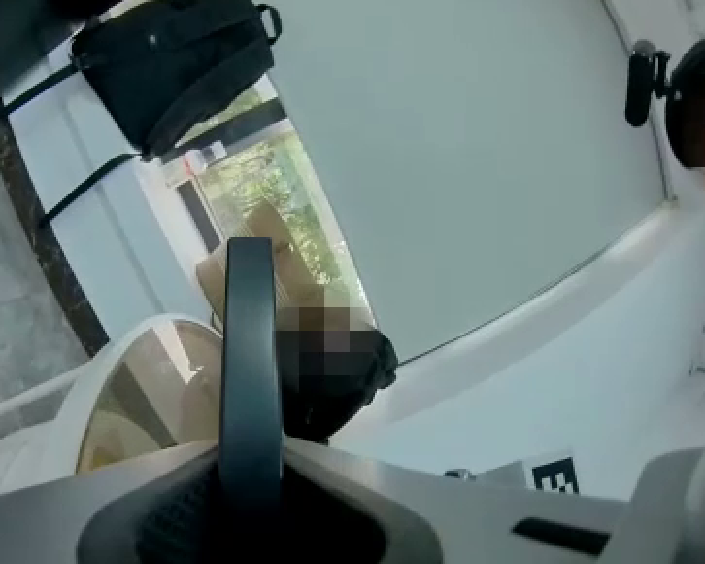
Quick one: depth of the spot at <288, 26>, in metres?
Close to 0.73 m.

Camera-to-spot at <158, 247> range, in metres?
0.57 m.

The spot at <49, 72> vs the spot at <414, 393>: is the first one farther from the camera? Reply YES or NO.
NO

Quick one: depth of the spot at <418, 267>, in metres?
Estimated at 1.00 m.

